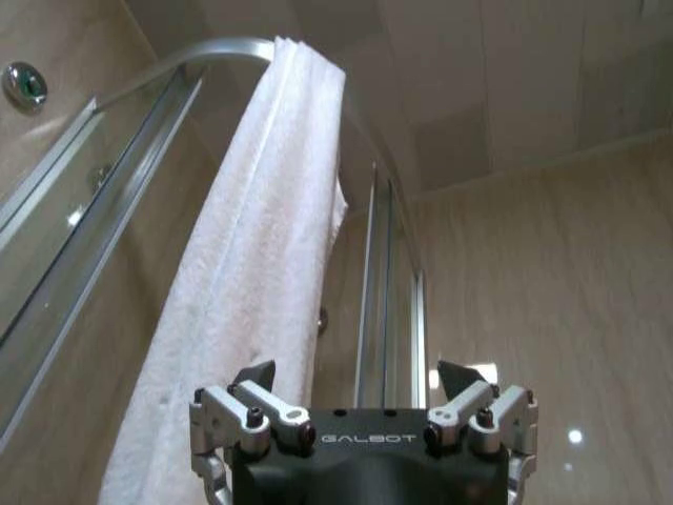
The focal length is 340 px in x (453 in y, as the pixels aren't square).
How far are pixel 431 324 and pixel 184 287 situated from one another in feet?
3.104

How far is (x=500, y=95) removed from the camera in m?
1.251

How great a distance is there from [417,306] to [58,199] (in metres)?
1.115

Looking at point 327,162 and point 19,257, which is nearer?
point 327,162

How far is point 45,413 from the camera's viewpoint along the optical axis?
2.853 ft

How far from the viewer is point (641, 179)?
1200 mm

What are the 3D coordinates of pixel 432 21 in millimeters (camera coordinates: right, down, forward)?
(309, -589, 1133)

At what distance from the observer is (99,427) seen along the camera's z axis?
98.0 cm

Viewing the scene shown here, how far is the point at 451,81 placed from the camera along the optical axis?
1243mm

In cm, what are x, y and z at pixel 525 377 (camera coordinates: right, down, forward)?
(54.5, 26.4, 99.9)

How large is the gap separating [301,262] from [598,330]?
0.969 meters

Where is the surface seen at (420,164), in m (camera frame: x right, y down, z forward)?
(0.344, -0.299, 1.469)

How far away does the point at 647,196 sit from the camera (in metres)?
1.160

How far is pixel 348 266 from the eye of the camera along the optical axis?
1514 millimetres

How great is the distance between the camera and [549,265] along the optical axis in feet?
3.833

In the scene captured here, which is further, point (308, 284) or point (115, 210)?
point (115, 210)

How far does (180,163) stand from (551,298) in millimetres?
1422

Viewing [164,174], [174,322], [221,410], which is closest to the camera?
[221,410]

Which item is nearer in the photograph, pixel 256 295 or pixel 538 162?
pixel 256 295

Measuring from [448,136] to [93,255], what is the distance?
4.015 ft

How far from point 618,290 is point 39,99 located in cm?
172.3

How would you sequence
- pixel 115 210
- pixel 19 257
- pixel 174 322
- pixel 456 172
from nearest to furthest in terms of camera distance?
1. pixel 174 322
2. pixel 115 210
3. pixel 19 257
4. pixel 456 172

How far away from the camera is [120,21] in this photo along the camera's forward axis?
1198mm
